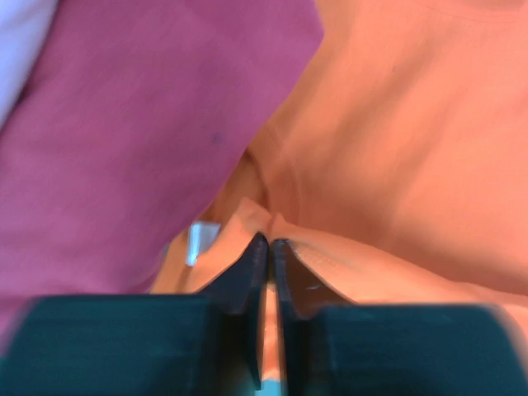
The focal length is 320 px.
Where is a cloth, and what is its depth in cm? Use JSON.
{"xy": [149, 95], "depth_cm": 10.5}
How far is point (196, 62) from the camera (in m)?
0.110
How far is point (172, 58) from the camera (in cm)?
10.5
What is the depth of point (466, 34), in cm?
20.0
